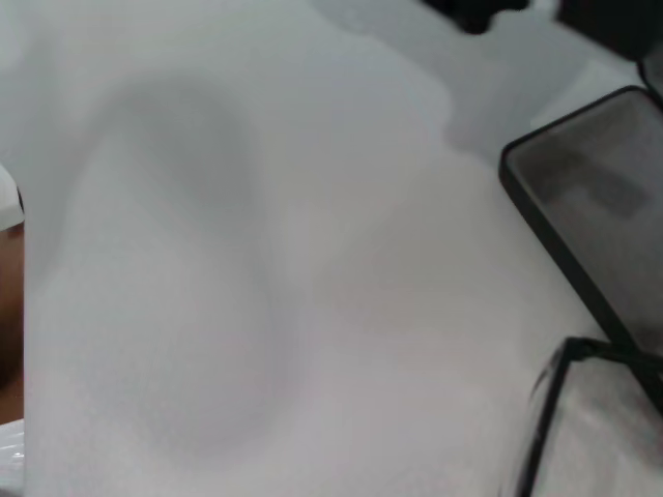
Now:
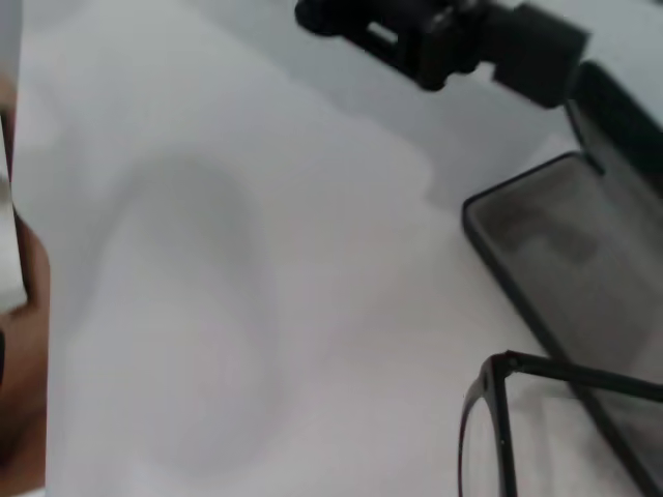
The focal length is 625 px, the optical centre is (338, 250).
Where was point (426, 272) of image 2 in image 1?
[455, 228]
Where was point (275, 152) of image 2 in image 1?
[281, 83]
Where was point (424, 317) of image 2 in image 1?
[452, 280]
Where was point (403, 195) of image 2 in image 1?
[430, 136]
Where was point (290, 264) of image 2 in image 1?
[300, 217]
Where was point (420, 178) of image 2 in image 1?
[449, 116]
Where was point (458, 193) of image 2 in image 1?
[493, 134]
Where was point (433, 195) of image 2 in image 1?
[464, 136]
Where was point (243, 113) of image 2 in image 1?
[244, 35]
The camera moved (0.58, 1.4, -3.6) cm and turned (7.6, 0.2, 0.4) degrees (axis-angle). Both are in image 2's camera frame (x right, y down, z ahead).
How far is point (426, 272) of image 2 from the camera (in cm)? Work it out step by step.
Match in image 1: (455, 228)
Lens distortion: small
With the camera's turn undone = (455, 228) rotated by (-7.6, -0.2, -0.4) degrees = (453, 310)
Parallax in y = 310 - 272 = 38 px
Pixels from centre = 310 - 250 = 60 px
Depth = (focal length * move down - pixels from centre * move ahead) / parallax = (625 * 1.4 - 60 * (-3.6)) / 38 = (875 - (-216)) / 38 = 1091 / 38 = 28.7 cm
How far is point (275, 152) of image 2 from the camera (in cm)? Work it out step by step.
Match in image 1: (281, 83)
Lens distortion: small
With the camera's turn undone = (281, 83) rotated by (-7.6, -0.2, -0.4) degrees = (279, 170)
Parallax in y = 170 - 152 = 18 px
Pixels from centre = 170 - 250 = -80 px
Depth = (focal length * move down - pixels from centre * move ahead) / parallax = (625 * 1.4 - (-80) * (-3.6)) / 18 = (875 - 288) / 18 = 587 / 18 = 32.6 cm
